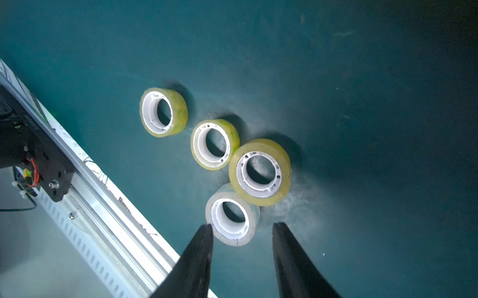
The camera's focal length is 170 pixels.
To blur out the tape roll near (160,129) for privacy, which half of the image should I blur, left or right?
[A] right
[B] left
B
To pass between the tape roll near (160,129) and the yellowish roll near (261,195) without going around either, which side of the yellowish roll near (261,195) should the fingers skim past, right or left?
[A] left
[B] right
A
